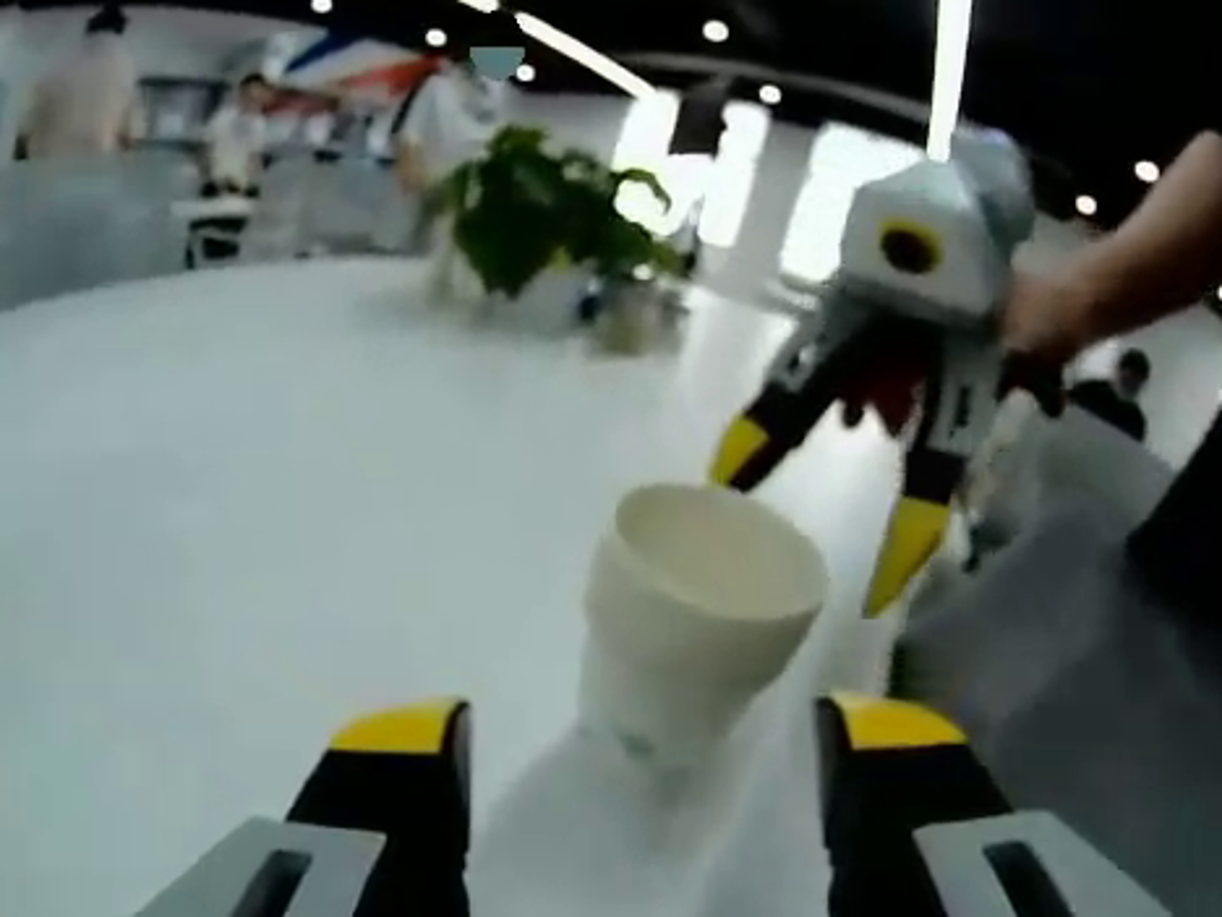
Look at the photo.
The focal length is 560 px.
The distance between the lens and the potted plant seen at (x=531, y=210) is 67.7 cm.
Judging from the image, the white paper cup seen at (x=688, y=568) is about 9.6 cm long.
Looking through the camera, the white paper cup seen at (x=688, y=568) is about 19.6 cm away.
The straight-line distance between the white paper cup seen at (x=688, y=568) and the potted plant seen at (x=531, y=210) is 63.1 cm.
